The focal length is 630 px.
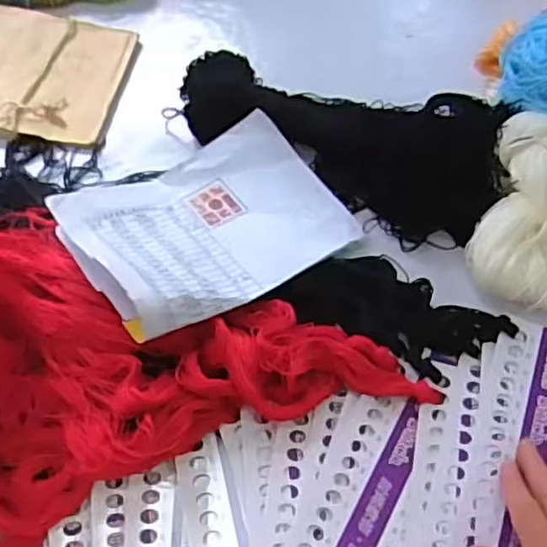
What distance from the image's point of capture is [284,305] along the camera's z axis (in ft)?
1.567

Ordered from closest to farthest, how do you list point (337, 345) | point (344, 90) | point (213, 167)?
point (337, 345) < point (213, 167) < point (344, 90)

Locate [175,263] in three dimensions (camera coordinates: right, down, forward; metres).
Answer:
(-0.072, -0.005, 0.480)

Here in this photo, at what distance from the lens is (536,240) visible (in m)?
0.478

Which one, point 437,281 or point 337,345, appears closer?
point 337,345

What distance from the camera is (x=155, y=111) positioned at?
2.072 feet

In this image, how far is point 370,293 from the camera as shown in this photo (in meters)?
0.487

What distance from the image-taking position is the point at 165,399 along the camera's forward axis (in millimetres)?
425

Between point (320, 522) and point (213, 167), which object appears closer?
point (320, 522)

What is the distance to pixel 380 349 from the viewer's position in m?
0.461

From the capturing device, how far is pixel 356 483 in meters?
0.422

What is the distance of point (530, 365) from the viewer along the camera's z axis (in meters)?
0.462

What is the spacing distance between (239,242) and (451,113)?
20.5cm

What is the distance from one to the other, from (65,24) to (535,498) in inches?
24.26

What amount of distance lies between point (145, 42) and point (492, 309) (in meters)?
0.437

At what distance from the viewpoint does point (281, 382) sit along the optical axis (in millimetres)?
450

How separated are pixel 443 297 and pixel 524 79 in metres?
0.180

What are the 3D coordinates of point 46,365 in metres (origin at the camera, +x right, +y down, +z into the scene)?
(-0.167, 0.071, 0.471)

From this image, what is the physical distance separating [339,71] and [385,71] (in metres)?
0.044

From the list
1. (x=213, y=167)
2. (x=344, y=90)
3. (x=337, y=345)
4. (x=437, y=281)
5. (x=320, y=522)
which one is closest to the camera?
(x=320, y=522)

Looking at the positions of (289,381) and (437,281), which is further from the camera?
(437,281)

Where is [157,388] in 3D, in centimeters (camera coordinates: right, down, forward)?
(-7.9, 8.1, 43.3)

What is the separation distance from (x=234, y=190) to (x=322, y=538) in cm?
29.4
